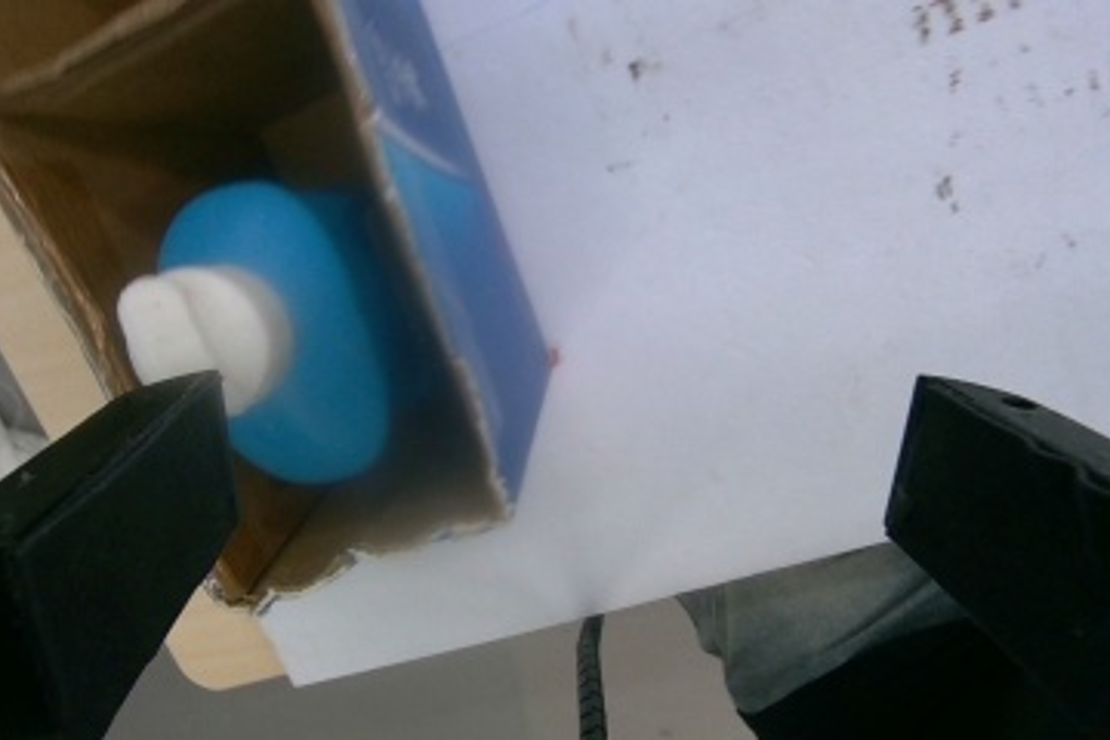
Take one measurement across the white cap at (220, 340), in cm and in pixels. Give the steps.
Actual span ≈ 3.4 cm
Edge pixels: (127, 340), (291, 340)
Span in pixels = 291 - 127 = 164 px
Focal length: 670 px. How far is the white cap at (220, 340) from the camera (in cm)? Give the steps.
Depth = focal length × actual span / span in pixels = 670 × 3.4 / 164 = 13.9 cm
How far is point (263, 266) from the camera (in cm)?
15.4
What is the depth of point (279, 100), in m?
0.275
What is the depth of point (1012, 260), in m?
0.294
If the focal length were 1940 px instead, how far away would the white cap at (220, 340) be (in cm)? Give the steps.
Depth = focal length × actual span / span in pixels = 1940 × 3.4 / 164 = 40.2 cm
